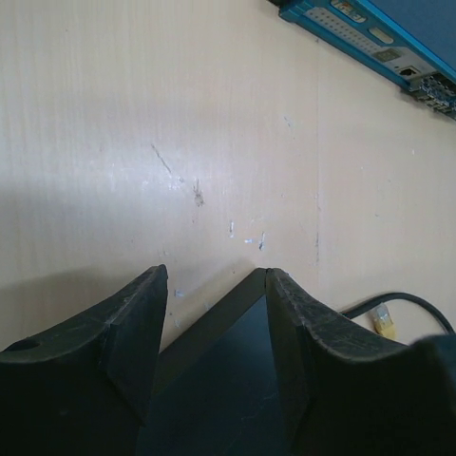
Whether the yellow plug is to the gripper's right. Answer yes or no.
=> yes
How far must I push the gripper forward so the fingertips line up with the yellow plug in cm? Roughly is fine.
=> 6
